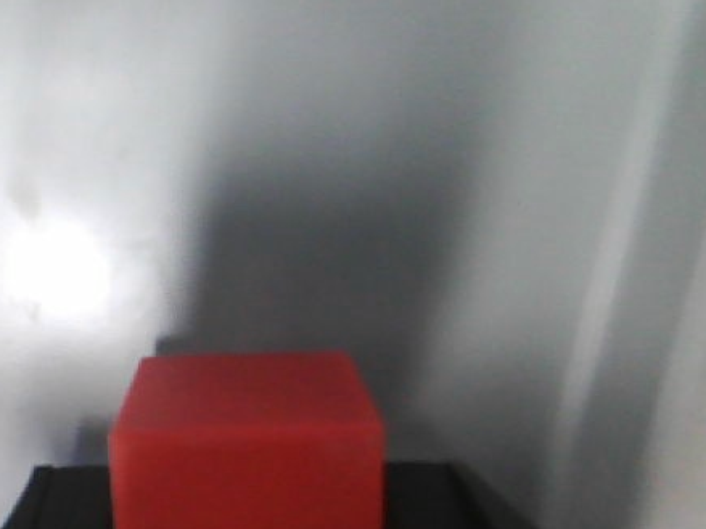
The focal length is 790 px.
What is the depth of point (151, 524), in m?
0.10
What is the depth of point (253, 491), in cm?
9.6
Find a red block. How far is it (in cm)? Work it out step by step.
Pixel: (250, 455)
Edges: (115, 515), (381, 508)
Size in the image = √((381 − 115)² + (515 − 508)²) = 266 px
Real size ≈ 3.3 cm
Depth = focal length × real size ÷ size in the image = 790 × 3.3 ÷ 266 = 9.8 cm
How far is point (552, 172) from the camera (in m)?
0.14
